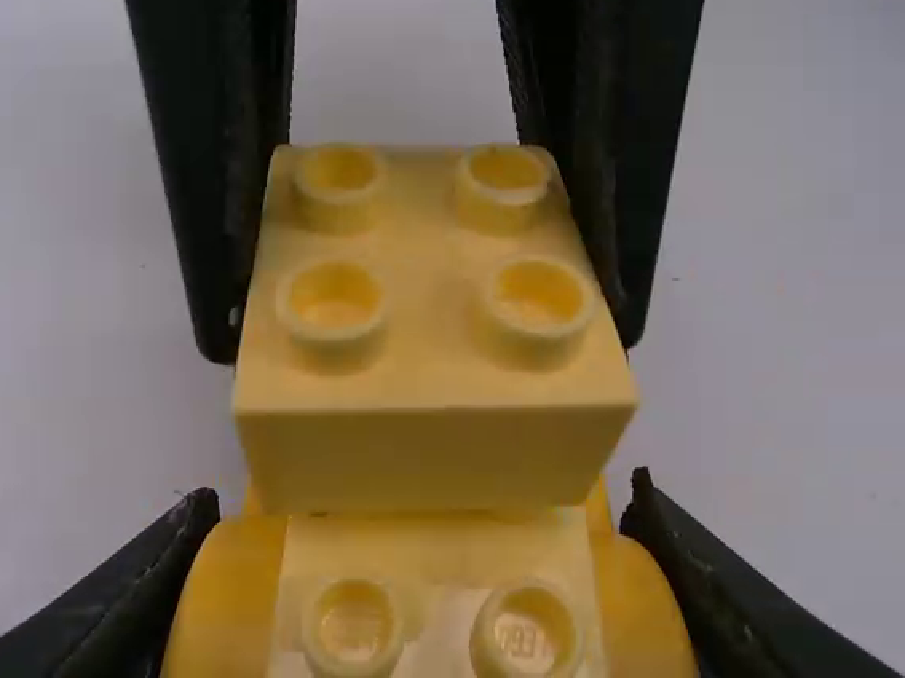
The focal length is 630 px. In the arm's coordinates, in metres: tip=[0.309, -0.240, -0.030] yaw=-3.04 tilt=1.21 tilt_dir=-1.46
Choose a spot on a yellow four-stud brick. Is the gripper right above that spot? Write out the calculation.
Yellow four-stud brick: at (418, 295)
Going straight down, the gripper lands at: (411, 527)
Offset right in the picture ≈ 0.002 m
Offset up in the picture ≈ 0.000 m
Picture right, in the arm's axes = (cos(yaw), sin(yaw)) = (cos(-3.04), sin(-3.04)) = (-0.995, -0.101)
Picture up, in the arm's axes = (-sin(yaw), cos(yaw)) = (0.101, -0.995)
Move = offset right × picture right + offset up × picture up = 0.002 × (-0.995, -0.101) + 0.000 × (0.101, -0.995) = (-0.002, 0.000) m
New position = tip + move = (0.309, -0.240) + (-0.002, 0.000) = (0.307, -0.240) m
Distance to move = √((-0.002)² + 0.000²) = 0.002 m
Lined up (within 0.02 m)? 0.002 < 0.02, so yes
